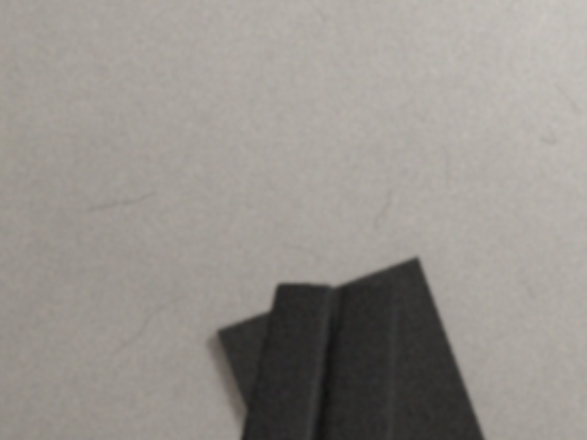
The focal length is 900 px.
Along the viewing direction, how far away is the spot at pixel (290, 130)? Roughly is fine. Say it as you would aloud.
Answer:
eleven inches
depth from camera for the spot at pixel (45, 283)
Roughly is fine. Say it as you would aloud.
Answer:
twelve inches
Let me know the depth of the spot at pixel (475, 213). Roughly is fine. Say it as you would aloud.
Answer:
eleven inches
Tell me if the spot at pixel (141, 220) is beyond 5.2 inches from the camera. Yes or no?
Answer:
yes
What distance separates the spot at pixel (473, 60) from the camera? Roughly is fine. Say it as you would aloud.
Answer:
eleven inches
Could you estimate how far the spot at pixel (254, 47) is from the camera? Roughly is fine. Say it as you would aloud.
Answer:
eleven inches
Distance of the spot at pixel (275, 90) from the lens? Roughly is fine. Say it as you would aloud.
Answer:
eleven inches
